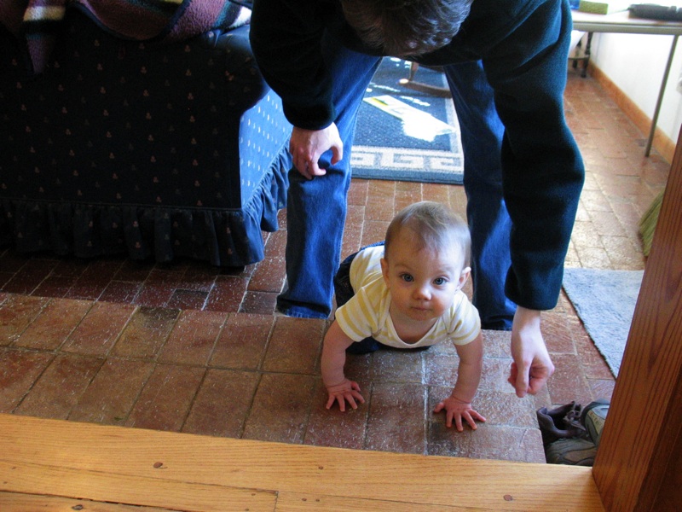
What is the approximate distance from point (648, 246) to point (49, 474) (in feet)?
6.77

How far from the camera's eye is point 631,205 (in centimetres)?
253

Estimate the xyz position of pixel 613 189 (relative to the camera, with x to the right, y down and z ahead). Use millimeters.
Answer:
(1178, -286, 2660)

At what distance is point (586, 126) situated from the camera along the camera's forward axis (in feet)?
10.9

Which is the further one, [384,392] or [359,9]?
[384,392]

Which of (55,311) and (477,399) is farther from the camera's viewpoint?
(55,311)

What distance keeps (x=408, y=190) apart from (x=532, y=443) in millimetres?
1660

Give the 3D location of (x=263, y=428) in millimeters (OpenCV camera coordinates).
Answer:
(-137, 307, 1095)

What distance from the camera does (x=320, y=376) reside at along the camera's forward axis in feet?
3.98

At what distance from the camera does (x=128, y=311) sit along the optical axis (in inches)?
55.0

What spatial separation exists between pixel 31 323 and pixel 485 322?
1.09 meters

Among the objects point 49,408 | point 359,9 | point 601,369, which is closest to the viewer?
point 359,9

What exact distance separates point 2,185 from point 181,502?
61.8 inches

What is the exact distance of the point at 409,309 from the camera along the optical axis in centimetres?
106

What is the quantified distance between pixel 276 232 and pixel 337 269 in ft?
2.41

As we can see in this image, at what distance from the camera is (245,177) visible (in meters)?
1.98

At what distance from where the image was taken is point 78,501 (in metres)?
0.86

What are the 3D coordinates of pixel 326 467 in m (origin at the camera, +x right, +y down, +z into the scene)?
(-0.02, 0.32, 0.93)

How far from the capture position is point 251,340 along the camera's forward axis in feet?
4.29

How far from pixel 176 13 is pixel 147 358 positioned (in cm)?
92

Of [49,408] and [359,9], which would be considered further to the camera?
[49,408]

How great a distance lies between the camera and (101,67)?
177cm

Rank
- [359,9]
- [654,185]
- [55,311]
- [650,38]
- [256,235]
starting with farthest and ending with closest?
[650,38] → [654,185] → [256,235] → [55,311] → [359,9]
